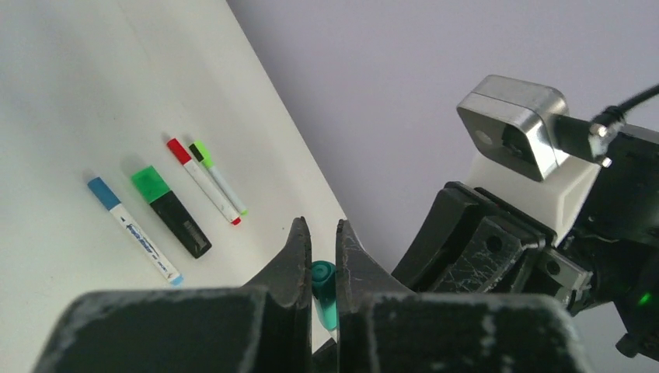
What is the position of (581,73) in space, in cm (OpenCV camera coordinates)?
(35.2, -16.0, 46.4)

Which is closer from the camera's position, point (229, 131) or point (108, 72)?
point (108, 72)

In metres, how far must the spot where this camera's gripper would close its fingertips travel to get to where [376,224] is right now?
0.52

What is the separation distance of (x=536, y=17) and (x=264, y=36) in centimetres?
47.8

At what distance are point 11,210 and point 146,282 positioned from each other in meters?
0.11

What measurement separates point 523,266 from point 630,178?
0.267ft

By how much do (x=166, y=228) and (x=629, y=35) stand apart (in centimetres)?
61.2

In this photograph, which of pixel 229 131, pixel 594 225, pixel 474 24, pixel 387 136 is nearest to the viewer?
pixel 594 225

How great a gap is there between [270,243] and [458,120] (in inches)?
14.26

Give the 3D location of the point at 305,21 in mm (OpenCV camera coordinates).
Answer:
(-48, -314, 628)

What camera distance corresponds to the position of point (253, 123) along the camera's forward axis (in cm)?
50.5

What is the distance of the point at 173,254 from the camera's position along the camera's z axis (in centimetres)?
32.8

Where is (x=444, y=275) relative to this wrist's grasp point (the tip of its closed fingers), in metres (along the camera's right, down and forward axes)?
(0.067, 0.033, 0.043)

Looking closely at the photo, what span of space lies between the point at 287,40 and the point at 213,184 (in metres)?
0.39

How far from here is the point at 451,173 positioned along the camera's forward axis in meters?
0.58

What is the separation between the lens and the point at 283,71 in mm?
673

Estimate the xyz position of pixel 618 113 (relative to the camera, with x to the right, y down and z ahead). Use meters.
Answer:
(0.132, -0.034, 0.152)

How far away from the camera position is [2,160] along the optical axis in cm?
25.6

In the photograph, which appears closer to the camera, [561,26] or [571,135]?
[571,135]

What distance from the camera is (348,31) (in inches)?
23.48

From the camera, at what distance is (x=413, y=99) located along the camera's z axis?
1.886 feet

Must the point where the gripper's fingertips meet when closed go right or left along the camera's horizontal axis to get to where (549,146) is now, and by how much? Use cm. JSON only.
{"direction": "right", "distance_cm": 10.5}

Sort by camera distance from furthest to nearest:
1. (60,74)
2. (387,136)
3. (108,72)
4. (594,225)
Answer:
(387,136) → (108,72) → (60,74) → (594,225)

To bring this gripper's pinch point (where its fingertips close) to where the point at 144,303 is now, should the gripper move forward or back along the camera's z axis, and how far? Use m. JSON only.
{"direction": "back", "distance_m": 0.116}

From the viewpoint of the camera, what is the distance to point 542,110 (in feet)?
0.50

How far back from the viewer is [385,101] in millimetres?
597

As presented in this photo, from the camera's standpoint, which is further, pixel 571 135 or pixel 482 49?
pixel 482 49
